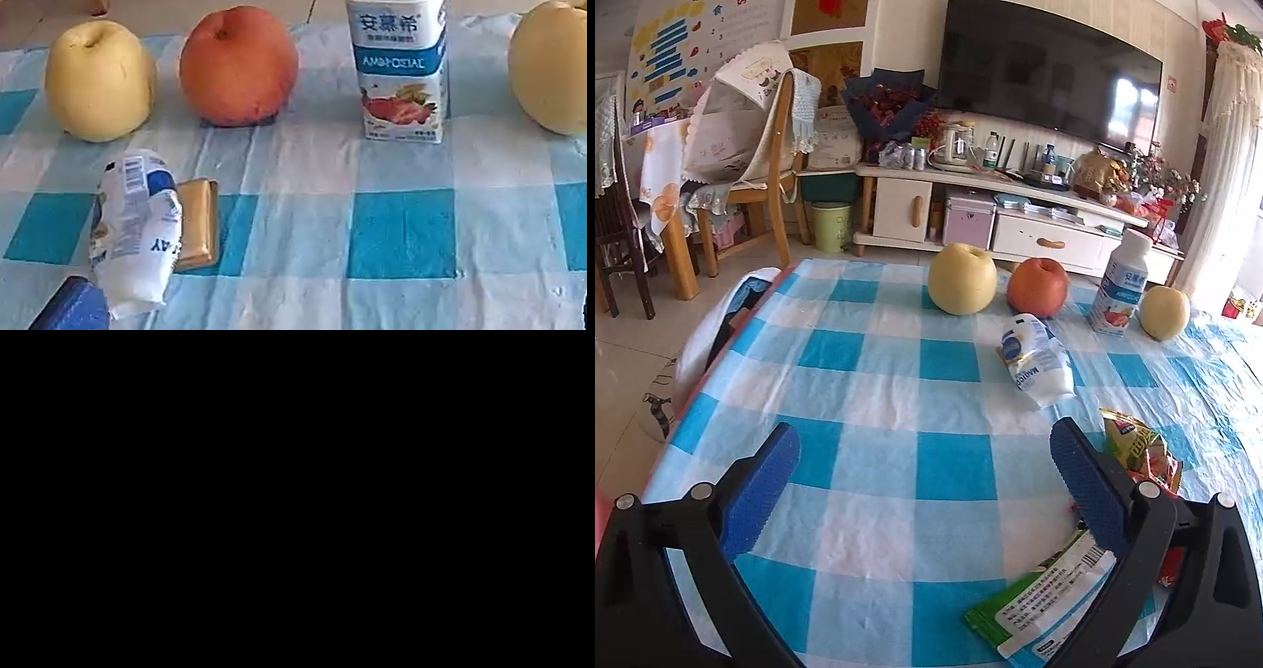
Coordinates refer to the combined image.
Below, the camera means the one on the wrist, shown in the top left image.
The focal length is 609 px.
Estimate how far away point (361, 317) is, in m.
0.281
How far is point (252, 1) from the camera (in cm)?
138.5
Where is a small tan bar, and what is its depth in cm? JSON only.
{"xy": [198, 221], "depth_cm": 32.7}
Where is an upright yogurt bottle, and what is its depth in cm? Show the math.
Position in the image: (398, 41)
Edge pixels: (348, 21), (444, 21)
Size in the image = 444 - 348 = 96 px
True size: about 5.0 cm
Distance from the camera = focal length * true size / size in the image = 609 * 5.0 / 96 = 31.7 cm
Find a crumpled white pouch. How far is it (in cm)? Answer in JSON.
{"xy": [137, 230], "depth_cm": 30.0}
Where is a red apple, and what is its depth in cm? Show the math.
Position in the image: (240, 66)
Edge pixels: (179, 81), (297, 54)
Size in the image = sqrt((297 - 179)^2 + (81 - 54)^2) = 121 px
True size: about 7.7 cm
Distance from the camera = focal length * true size / size in the image = 609 * 7.7 / 121 = 38.8 cm
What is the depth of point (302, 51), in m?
0.442
